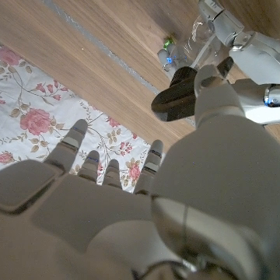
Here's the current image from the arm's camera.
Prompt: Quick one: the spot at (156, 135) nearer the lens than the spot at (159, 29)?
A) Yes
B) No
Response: B

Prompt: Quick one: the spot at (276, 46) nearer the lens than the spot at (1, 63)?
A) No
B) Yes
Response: B

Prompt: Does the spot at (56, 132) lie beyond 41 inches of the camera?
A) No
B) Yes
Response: A

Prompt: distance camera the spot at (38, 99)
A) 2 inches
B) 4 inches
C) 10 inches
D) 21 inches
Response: D

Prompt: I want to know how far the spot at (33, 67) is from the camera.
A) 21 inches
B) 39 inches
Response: A

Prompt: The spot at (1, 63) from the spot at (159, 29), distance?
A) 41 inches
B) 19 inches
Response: B

